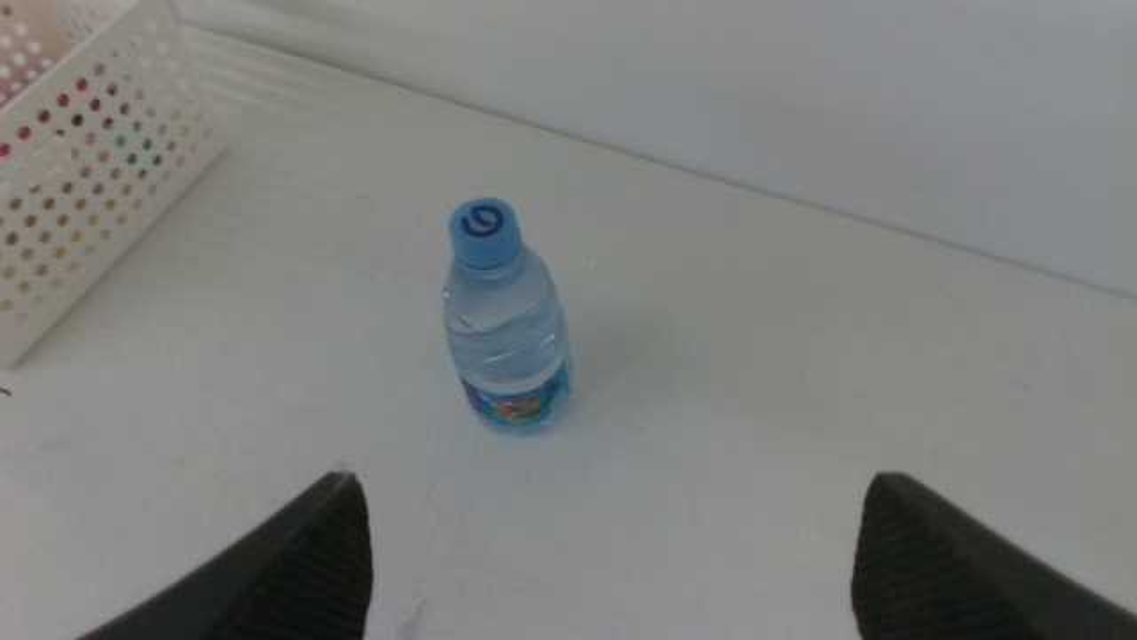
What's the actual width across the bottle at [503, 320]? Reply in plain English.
Something like 5.9 centimetres.
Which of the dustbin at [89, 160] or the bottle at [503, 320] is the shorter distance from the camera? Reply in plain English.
The bottle is closer to the camera.
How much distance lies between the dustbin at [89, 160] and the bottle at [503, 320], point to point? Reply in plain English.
My estimate is 31.9 centimetres.
